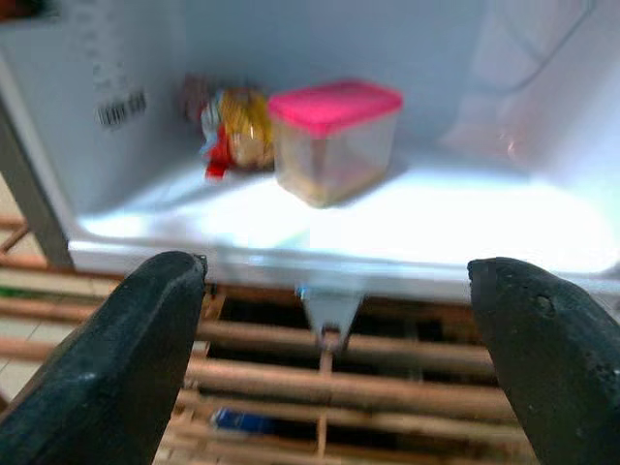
**Question:** Camera distance of the point at (36,144)?
**Answer:** Approximately 0.230 m

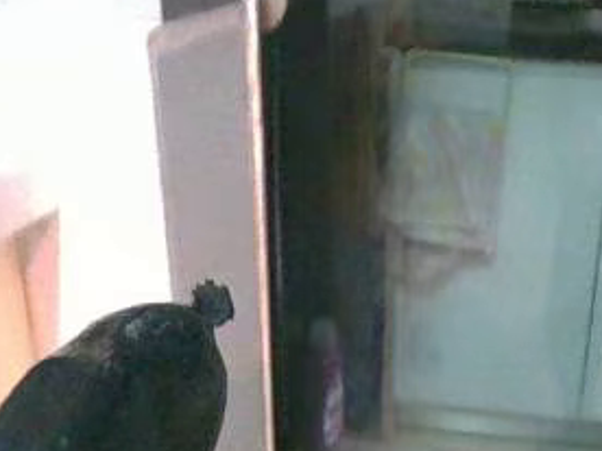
**Question:** Camera distance of the point at (101,288)?
**Answer:** Approximately 0.488 m

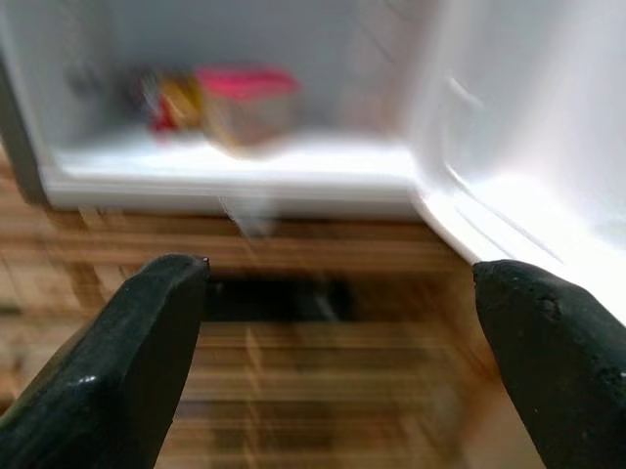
**Question:** Camera distance of the point at (581,307)?
**Answer:** Approximately 0.069 m

